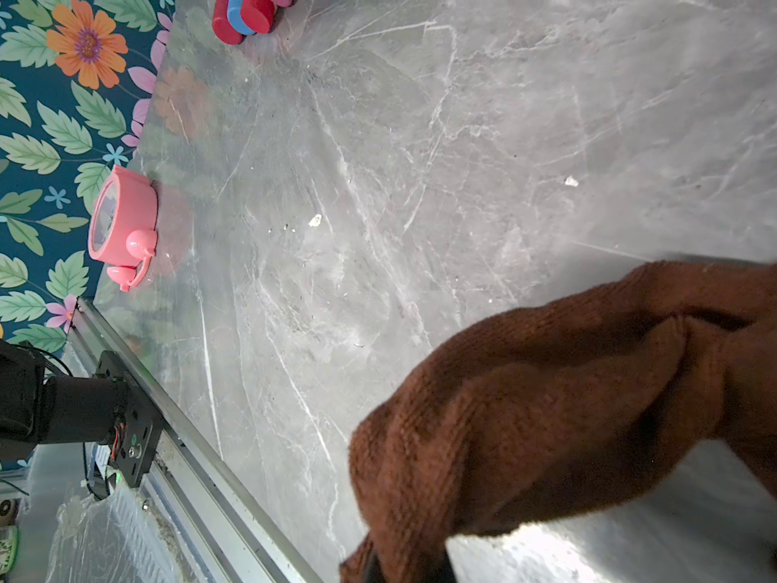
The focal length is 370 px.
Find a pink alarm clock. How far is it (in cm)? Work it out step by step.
Position in the image: (120, 242)
Opposite edges: (112, 279), (139, 174)
Size in the image = sqrt((139 - 112)^2 + (279 - 174)^2) = 108 px
True size ≈ 13.2 cm
Distance from the camera = focal length * true size / size in the image = 370 * 13.2 / 108 = 45.2 cm
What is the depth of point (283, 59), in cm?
34.0
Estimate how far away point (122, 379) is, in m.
0.427
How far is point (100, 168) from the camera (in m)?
0.619
